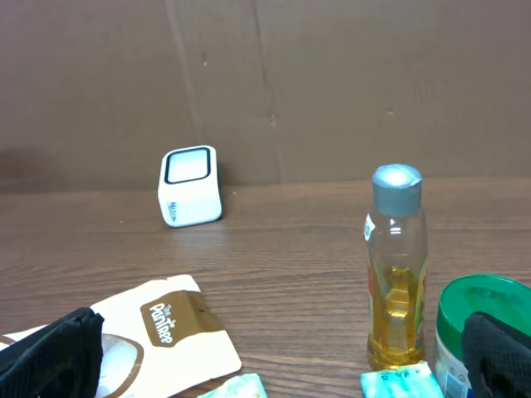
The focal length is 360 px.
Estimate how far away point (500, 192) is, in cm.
51.9
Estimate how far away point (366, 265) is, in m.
0.407
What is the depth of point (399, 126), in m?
0.568
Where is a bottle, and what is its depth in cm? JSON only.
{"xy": [396, 226], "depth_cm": 23.1}
